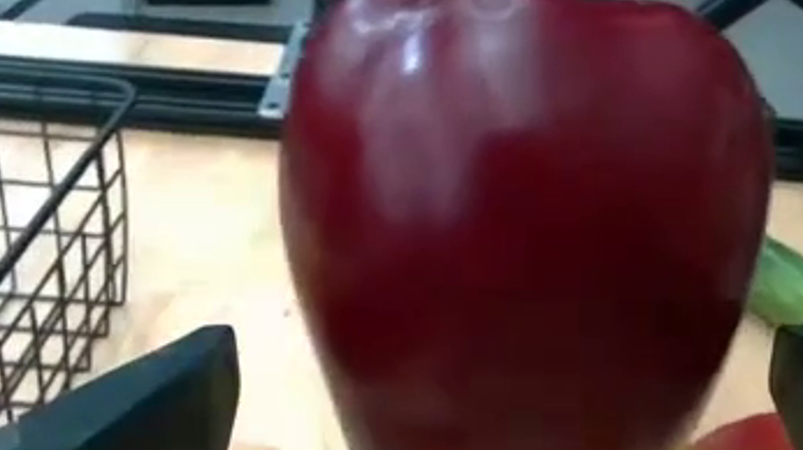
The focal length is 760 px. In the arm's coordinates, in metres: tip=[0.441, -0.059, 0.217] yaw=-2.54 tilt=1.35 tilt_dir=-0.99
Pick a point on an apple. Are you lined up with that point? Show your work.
Apple: at (527, 258)
Where the gripper would land if it went straight down: (507, 372)
Gap right in the image ≈ -0.003 m
Gap up in the image ≈ -0.011 m (as if seen from straight overhead; perspective puts the point's pixel above the landing spot)
Image right, in the arm's axes = (cos(yaw), sin(yaw)) = (cos(-2.54), sin(-2.54)) = (-0.824, -0.566)
Image up, in the arm's axes = (-sin(yaw), cos(yaw)) = (0.566, -0.824)
Move = gap right * image right + gap up * image up = -0.003 * (-0.824, -0.566) + (-0.011) * (0.566, -0.824) = (-0.004, 0.011) m
Target = tip + move = (0.441, -0.059) + (-0.004, 0.011) = (0.437, -0.048) m
Length of the move = sqrt((-0.004)^2 + 0.011^2) = 0.012 m
Lined up (within 0.02 m)? 0.012 < 0.02, so yes
